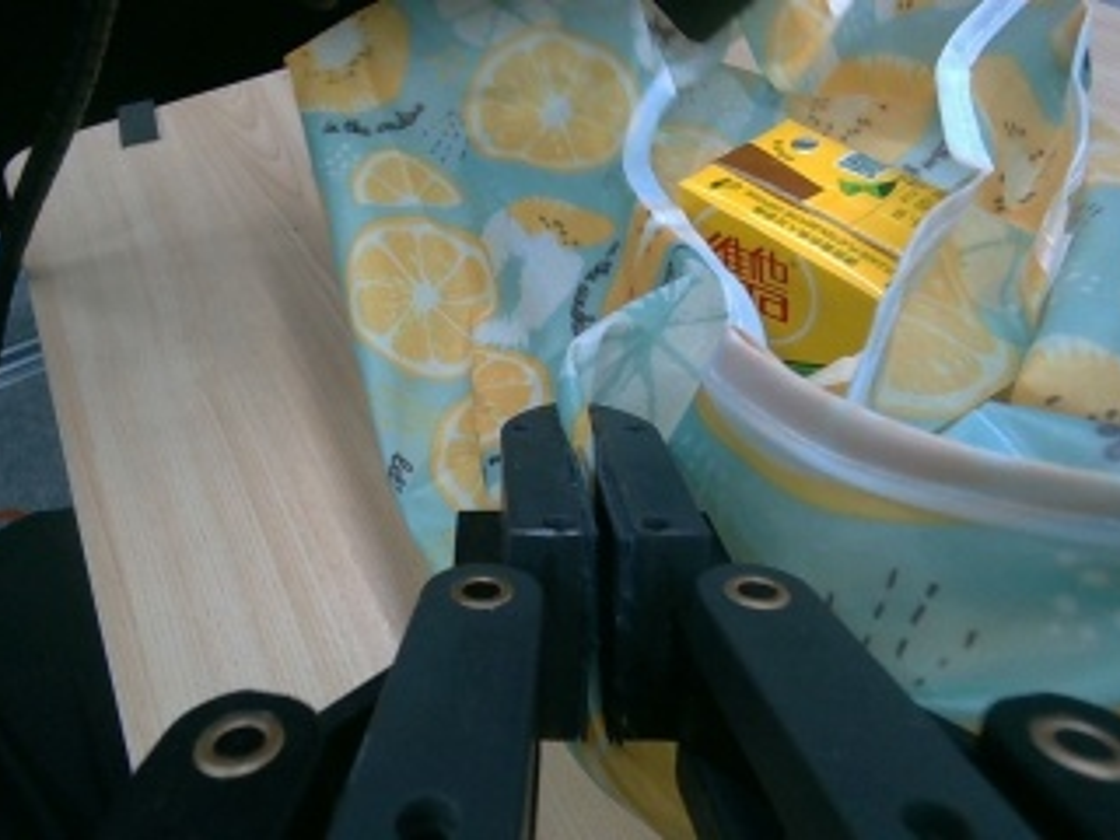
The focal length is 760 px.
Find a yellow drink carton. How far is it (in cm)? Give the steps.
Position in the image: (803, 211)
Opposite edges: (683, 178), (883, 286)
Apparent size = √((883 - 683)² + (286 - 178)²) = 227 px
True size ≈ 4.8 cm
Depth = focal length × true size / apparent size = 760 × 4.8 / 227 = 16.1 cm
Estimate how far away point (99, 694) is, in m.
0.28
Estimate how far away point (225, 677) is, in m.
0.21
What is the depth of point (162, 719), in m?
0.20
